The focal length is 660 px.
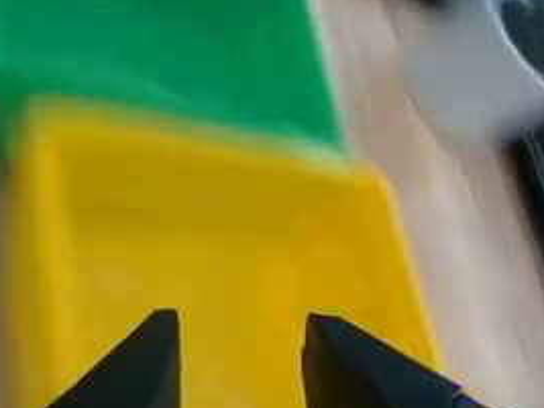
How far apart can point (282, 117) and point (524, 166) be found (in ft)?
1.011

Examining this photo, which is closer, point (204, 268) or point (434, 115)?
point (204, 268)

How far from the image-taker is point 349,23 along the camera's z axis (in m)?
0.487

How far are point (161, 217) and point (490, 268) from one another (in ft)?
0.893

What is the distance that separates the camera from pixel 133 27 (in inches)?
12.75

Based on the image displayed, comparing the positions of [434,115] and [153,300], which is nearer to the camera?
[153,300]

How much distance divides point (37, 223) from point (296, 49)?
0.159 metres

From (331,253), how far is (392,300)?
0.037m

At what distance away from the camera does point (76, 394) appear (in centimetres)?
7.1

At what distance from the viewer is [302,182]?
0.266 m

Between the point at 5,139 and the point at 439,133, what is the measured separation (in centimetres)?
33.5

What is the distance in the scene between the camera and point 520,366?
1.408 feet

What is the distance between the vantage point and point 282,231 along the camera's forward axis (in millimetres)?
298

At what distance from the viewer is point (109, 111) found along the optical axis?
219 millimetres

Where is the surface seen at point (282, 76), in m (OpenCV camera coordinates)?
(0.003, -0.058, 0.308)

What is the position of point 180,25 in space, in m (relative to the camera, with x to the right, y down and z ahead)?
(-0.049, -0.093, 0.345)

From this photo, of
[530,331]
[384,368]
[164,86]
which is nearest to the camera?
[384,368]

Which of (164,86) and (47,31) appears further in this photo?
(164,86)

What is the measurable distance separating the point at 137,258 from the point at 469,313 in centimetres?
23.5

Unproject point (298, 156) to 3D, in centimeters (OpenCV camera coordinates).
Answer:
(0.9, -1.8, 26.1)

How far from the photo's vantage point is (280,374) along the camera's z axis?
290mm

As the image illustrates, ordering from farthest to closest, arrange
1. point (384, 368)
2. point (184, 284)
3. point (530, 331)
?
point (530, 331) → point (184, 284) → point (384, 368)

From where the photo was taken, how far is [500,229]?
1.609 ft
